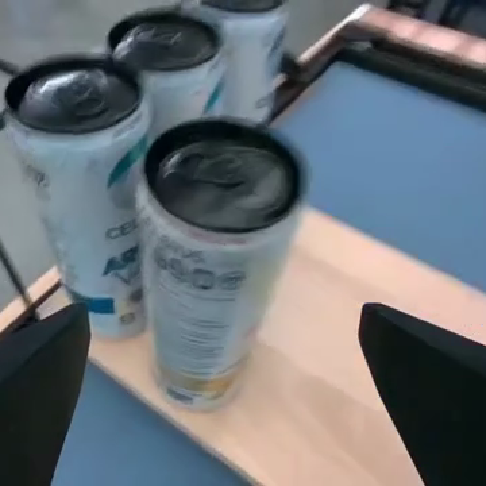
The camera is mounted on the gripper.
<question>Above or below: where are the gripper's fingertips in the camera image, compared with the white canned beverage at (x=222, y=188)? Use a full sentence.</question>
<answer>In the camera image, the gripper's fingertips are below the white canned beverage at (x=222, y=188).</answer>
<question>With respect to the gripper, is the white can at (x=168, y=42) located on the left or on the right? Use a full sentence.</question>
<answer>The lateral correction needed for the white can at (x=168, y=42) is to the left.</answer>
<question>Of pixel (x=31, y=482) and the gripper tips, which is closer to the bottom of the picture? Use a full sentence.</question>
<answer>Pixel (x=31, y=482) is nearer the bottom of the picture than the gripper tips.</answer>
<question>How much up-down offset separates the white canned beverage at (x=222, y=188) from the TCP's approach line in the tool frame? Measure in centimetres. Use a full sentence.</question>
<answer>In the gripper's frame, the white canned beverage at (x=222, y=188) sits relative to its pointing line, up or down, at 2.5 cm up.</answer>
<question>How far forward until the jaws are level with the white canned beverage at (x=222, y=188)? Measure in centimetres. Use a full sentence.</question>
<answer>To be level with the white canned beverage at (x=222, y=188), the gripper must still advance 4.5 cm.</answer>
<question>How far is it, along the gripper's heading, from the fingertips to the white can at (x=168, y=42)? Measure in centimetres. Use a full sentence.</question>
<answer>Depth-wise, along the approach, the white can at (x=168, y=42) lies in front of the fingers by 12.4 cm.</answer>
